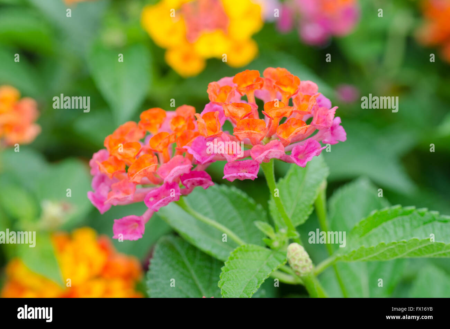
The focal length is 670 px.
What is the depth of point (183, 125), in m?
0.14
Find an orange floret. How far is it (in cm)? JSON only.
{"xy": [251, 130], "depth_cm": 13.5}
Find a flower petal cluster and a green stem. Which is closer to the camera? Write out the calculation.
Flower petal cluster: at (270, 124), depth ~ 13.9 cm
Green stem: at (325, 228), depth ~ 15.9 cm
Comparison: 13.9 < 15.9
Closer: flower petal cluster
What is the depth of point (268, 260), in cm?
14.0
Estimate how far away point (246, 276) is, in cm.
13.6
